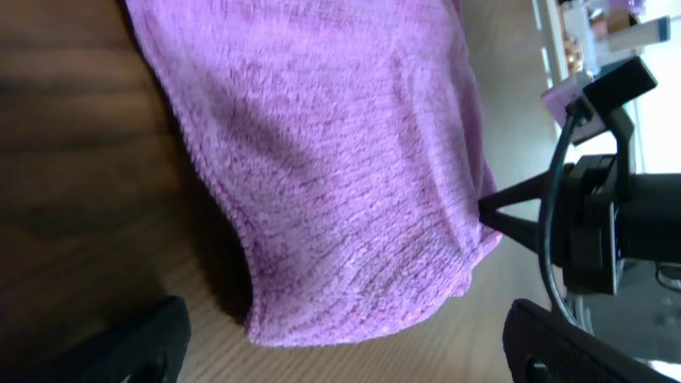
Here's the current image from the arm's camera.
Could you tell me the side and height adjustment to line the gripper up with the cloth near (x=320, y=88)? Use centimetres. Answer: 0.9 cm left and 4.5 cm up
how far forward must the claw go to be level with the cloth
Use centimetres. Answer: approx. 8.9 cm
